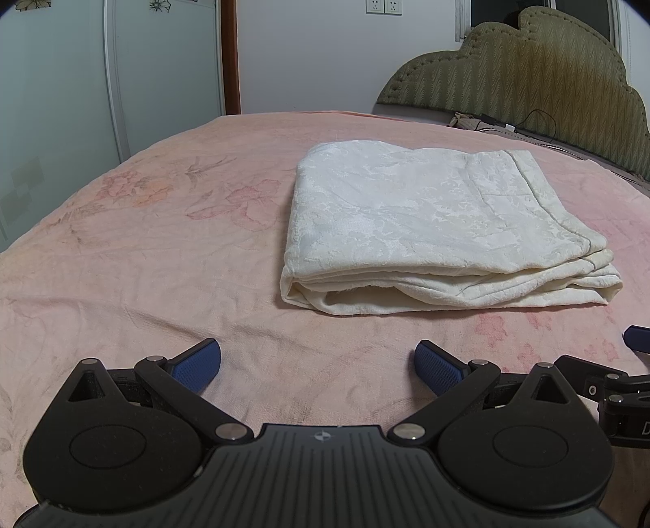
**Question:** So how far away from us is the spot at pixel (x=409, y=163) in this picture? Tell me briefly.
**Answer:** Around 0.234 meters.

**Question:** Looking at this photo, is the spot at pixel (x=294, y=107) farther from the camera than the spot at pixel (x=343, y=321)?
**Answer:** yep

**Question:** Does the gap between the lens and the olive padded headboard located at (x=528, y=85) exceed 2 meters?
**Answer:** nope

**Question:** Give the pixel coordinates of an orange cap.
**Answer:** I can't see the orange cap here.

**Question:** Depth to the pink floral blanket located at (x=141, y=252), please. Tell me briefly.
**Answer:** Close to 0.185 meters.

